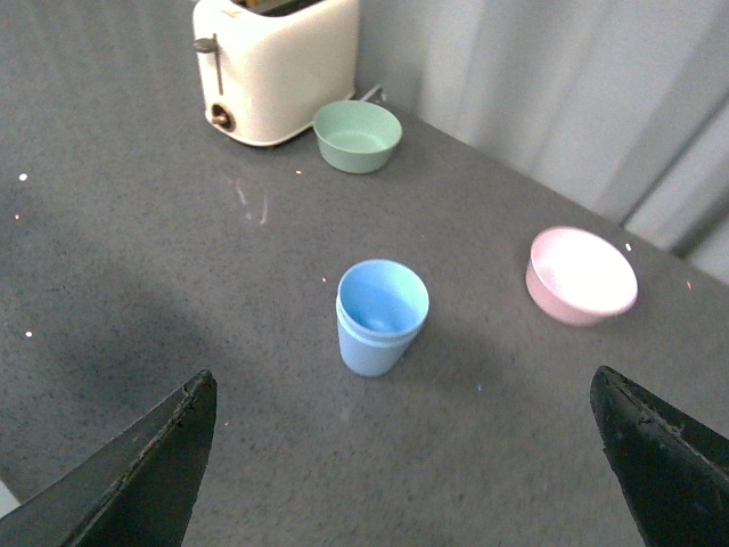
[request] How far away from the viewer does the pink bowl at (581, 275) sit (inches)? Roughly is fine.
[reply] Roughly 21 inches from the viewpoint.
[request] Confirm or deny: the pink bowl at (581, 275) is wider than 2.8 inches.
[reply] yep
